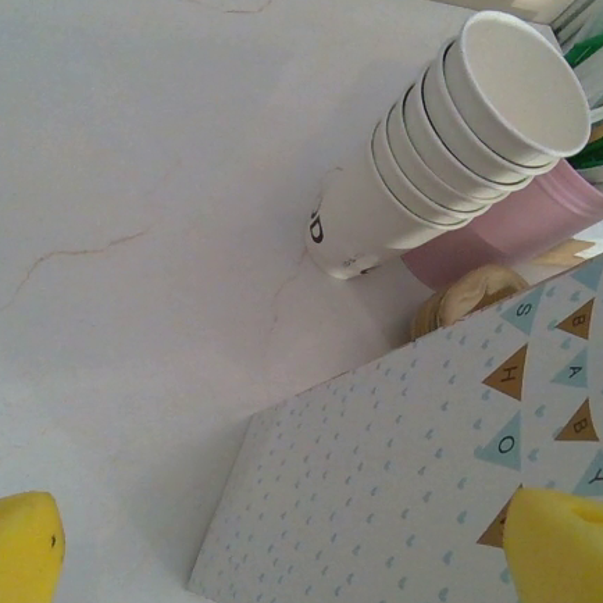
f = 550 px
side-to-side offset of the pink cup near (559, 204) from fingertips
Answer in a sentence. My estimate is 18.3 cm right.
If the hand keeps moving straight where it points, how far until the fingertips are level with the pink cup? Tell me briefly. About 28.4 cm along the axis.
